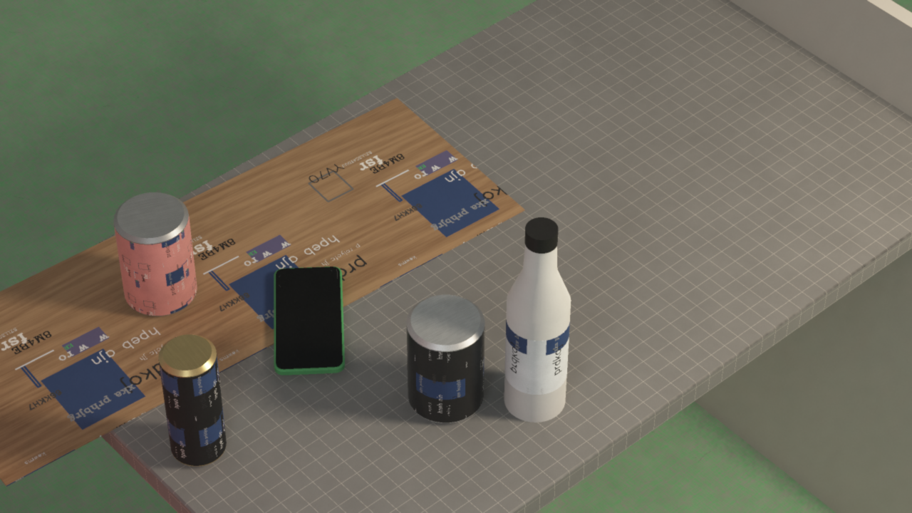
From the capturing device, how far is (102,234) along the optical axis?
3.30 metres

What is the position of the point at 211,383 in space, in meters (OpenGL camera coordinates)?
(-0.224, -0.117, -2.004)

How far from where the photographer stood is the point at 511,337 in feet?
6.72

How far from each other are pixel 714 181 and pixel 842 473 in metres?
0.67

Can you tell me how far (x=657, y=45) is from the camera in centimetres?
252.6

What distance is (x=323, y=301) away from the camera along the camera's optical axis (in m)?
2.22

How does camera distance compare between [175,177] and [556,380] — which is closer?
[556,380]

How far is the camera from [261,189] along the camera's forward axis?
2.35 m

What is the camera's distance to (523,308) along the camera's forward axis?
79.36 inches

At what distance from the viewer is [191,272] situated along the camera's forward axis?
7.217ft

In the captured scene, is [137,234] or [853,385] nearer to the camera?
[137,234]

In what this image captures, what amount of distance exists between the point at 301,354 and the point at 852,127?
2.262ft

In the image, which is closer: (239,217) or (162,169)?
(239,217)

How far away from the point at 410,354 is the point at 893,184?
0.61 m

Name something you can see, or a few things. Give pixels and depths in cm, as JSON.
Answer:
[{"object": "bottle", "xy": [537, 330], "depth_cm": 202.4}]

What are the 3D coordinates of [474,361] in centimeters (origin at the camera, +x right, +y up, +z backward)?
(1.8, -9.9, -206.4)

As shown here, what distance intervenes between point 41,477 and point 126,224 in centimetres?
91.0

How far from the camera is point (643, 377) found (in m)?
2.16
